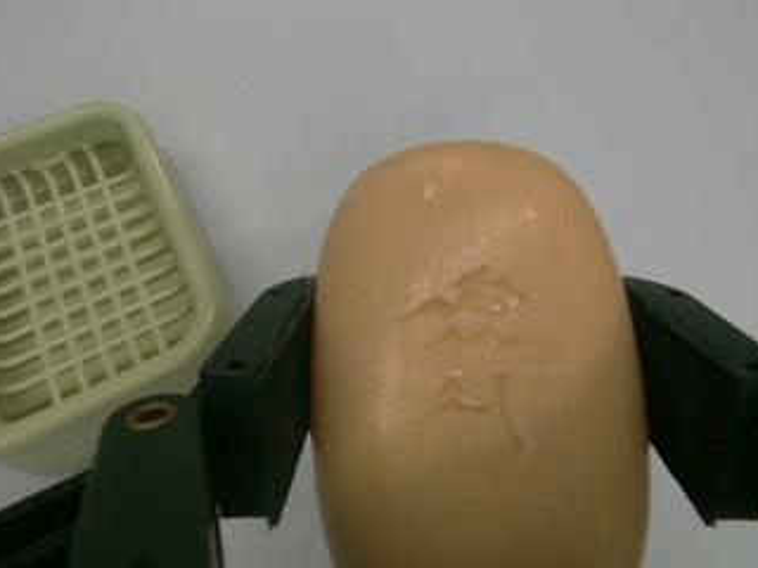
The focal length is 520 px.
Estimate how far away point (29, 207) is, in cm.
19.6
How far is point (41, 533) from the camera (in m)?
0.061
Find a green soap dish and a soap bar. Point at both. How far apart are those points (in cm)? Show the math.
Green soap dish: at (74, 304), depth ≈ 18.0 cm
Soap bar: at (479, 403), depth ≈ 7.4 cm
Gap in the image plane ≈ 12.9 cm
Depth gap = 18.0 - 7.4 = 10.6 cm
Straight-line distance = √(gap in the image plane² + depth gap²) = √(12.9² + 10.6²) = 16.7 cm
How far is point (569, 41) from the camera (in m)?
0.262
